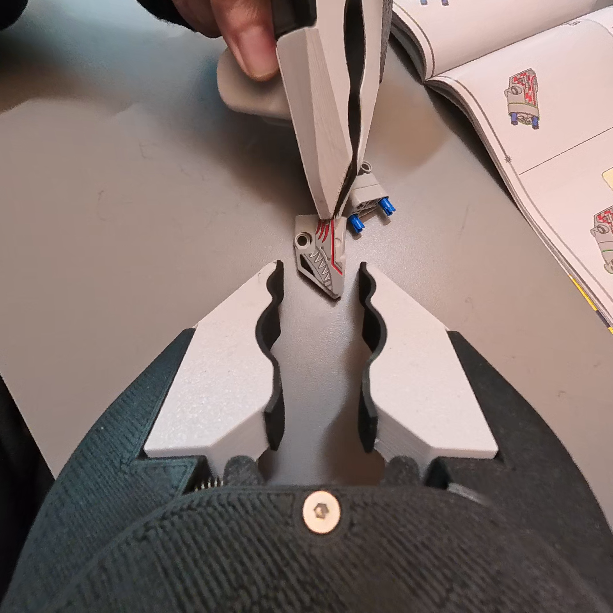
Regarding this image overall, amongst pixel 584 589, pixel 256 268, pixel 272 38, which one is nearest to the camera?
pixel 584 589

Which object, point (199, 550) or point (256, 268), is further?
point (256, 268)

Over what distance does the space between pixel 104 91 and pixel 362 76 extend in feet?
0.514

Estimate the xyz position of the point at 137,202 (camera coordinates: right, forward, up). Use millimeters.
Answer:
(-88, 167, 55)

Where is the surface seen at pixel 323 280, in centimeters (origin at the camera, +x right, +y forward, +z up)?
(0.8, 14.8, 1.3)

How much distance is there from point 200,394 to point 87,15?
264 mm

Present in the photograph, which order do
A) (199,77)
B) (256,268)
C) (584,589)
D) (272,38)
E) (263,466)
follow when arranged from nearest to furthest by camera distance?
1. (584,589)
2. (272,38)
3. (263,466)
4. (256,268)
5. (199,77)

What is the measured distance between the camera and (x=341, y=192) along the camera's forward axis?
133 millimetres

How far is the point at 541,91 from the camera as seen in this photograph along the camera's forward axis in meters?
0.162

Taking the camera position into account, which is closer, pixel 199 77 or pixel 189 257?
pixel 189 257

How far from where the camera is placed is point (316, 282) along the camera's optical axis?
149mm

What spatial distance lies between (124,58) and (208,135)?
0.078 meters

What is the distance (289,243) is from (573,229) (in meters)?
0.148

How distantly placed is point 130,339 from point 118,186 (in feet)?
0.275

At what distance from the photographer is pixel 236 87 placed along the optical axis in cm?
12.8

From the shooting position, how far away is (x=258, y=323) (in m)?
0.096

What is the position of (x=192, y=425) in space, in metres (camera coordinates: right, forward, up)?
(-0.024, 0.069, -0.025)

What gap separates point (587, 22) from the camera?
0.551 ft

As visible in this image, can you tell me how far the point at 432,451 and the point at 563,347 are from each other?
126mm

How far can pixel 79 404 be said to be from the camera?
0.145m

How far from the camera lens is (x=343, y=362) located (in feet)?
0.477

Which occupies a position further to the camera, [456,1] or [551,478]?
[456,1]

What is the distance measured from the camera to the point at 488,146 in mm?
160
